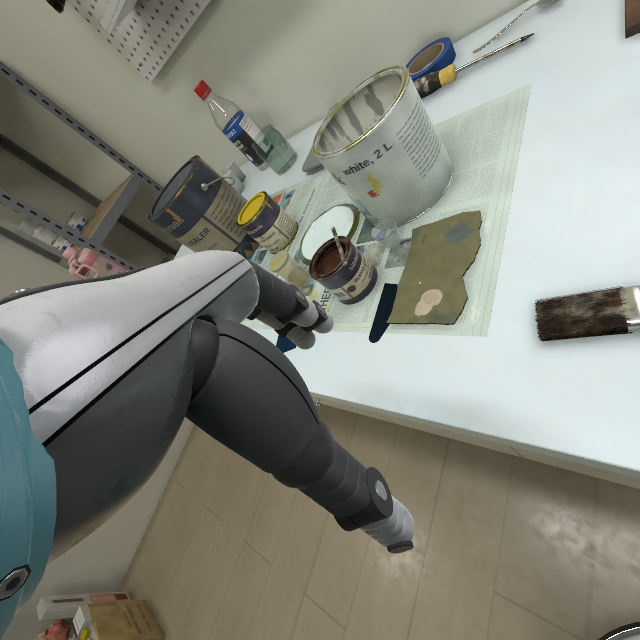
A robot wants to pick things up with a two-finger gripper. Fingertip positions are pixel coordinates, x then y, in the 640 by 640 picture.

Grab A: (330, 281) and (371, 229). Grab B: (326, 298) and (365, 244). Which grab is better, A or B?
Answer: B

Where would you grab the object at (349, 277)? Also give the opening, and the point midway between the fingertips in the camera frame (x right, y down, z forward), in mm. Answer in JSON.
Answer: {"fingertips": [[318, 292], [364, 244]], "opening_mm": 90, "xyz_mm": [29, -69, 451]}

